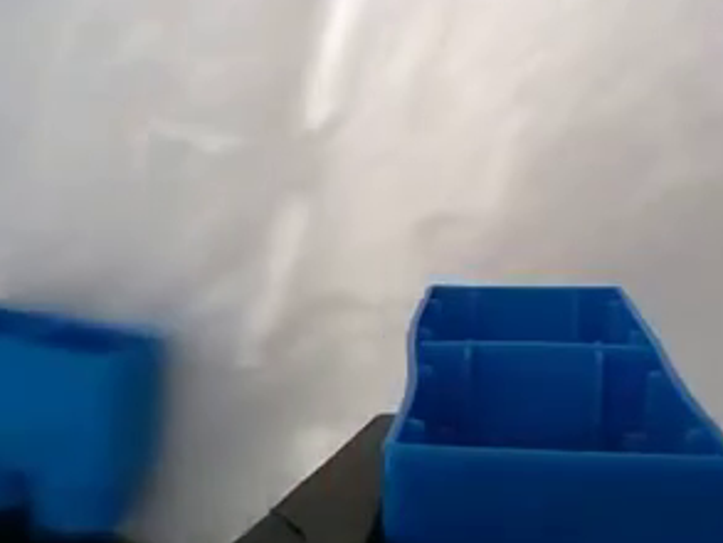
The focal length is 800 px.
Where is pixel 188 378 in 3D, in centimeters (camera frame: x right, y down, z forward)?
(-5.2, 3.3, 24.9)

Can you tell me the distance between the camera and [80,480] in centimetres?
23.1

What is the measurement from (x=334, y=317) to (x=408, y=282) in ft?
0.080

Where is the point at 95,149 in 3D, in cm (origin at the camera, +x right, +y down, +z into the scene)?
(-7.8, -3.5, 24.4)

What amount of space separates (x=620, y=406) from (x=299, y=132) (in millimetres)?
154

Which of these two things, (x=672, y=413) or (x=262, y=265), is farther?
(x=262, y=265)

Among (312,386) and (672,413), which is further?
(312,386)

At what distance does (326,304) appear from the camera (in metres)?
0.235

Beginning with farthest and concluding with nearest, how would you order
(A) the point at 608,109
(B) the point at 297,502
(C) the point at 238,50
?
(C) the point at 238,50, (A) the point at 608,109, (B) the point at 297,502

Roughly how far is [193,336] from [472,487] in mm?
187

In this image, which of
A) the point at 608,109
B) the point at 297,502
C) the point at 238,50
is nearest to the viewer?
the point at 297,502

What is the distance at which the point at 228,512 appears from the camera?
0.253 metres

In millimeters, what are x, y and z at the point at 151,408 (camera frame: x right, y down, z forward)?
(-63, 42, 248)

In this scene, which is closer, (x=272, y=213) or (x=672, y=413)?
(x=672, y=413)

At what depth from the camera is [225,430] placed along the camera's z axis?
0.816ft

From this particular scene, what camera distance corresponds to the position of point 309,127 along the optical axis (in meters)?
0.228

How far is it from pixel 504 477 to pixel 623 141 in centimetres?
16.0

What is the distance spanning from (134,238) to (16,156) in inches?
1.71

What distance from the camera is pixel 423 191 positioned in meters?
0.223

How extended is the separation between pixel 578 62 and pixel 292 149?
0.082m

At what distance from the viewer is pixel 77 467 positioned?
229 mm

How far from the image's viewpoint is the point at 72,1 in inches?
9.42

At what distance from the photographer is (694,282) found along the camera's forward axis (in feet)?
0.687
